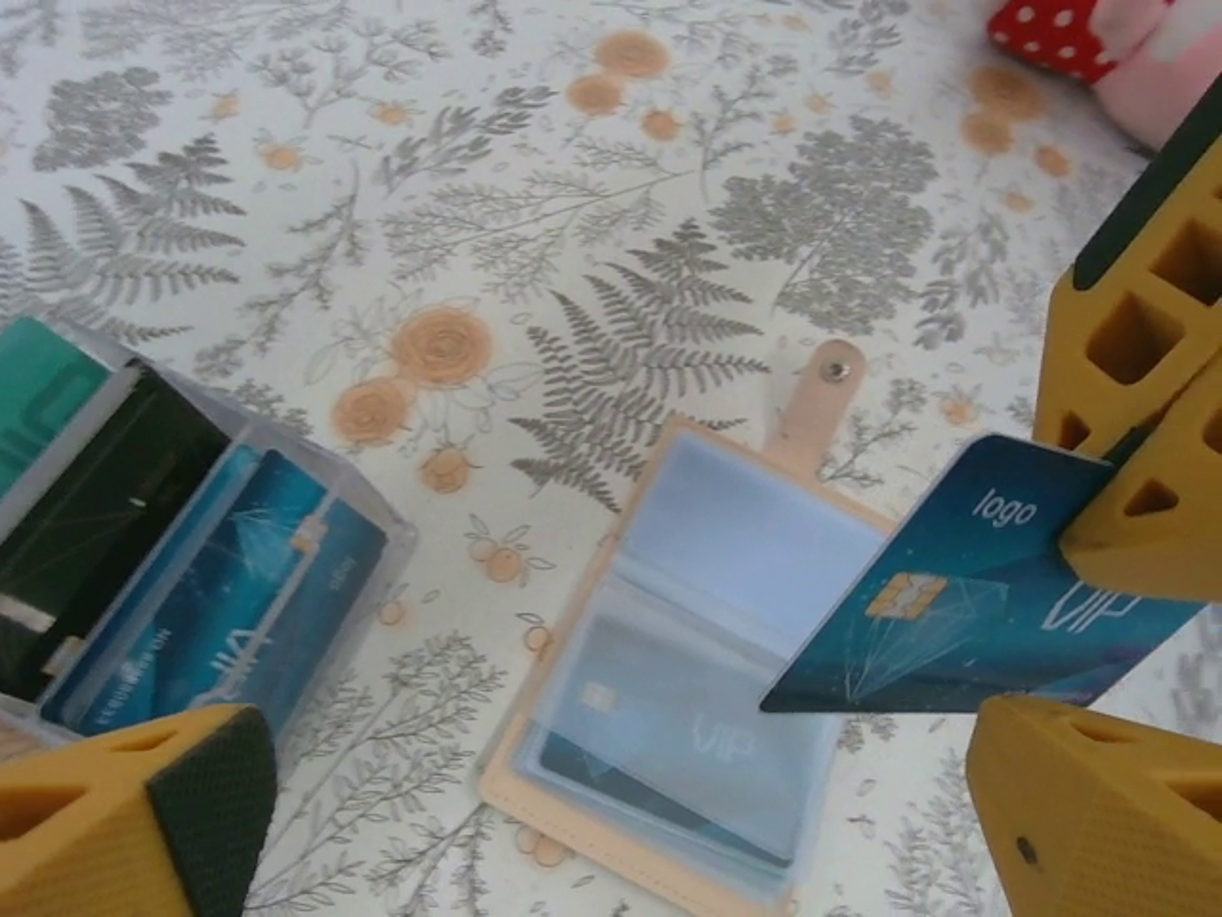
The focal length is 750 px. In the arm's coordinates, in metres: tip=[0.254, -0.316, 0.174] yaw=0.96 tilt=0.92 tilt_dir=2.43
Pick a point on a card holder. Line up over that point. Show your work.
Card holder: at (667, 736)
Spot straight below the gripper: (556, 800)
Offset right in the image: about 0.036 m
Offset up in the image: about 0.019 m
Image right, in the arm's axes = (cos(yaw), sin(yaw)) = (cos(0.96), sin(0.96)) = (0.574, 0.819)
Image up, in the arm's axes = (-sin(yaw), cos(yaw)) = (-0.819, 0.574)
Move = offset right * image right + offset up * image up = 0.036 * (0.574, 0.819) + 0.019 * (-0.819, 0.574) = (0.005, 0.040) m
Goal = tip + move = (0.254, -0.316) + (0.005, 0.040) = (0.259, -0.276) m
Length of the move = sqrt(0.005^2 + 0.040^2) = 0.040 m
Already lined up (within 0.02 m)? 0.040 >= 0.02, so no
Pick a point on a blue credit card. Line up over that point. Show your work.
Blue credit card: at (957, 612)
Spot straight below the gripper: (556, 800)
Offset right in the image: about 0.052 m
Offset up in the image: about 0.020 m
Image right, in the arm's axes = (cos(yaw), sin(yaw)) = (cos(0.96), sin(0.96)) = (0.574, 0.819)
Image up, in the arm's axes = (-sin(yaw), cos(yaw)) = (-0.819, 0.574)
Move = offset right * image right + offset up * image up = 0.052 * (0.574, 0.819) + 0.020 * (-0.819, 0.574) = (0.013, 0.054) m
Goal = tip + move = (0.254, -0.316) + (0.013, 0.054) = (0.267, -0.262) m
Length of the move = sqrt(0.013^2 + 0.054^2) = 0.056 m
Already lined up (within 0.02 m)? 0.056 >= 0.02, so no
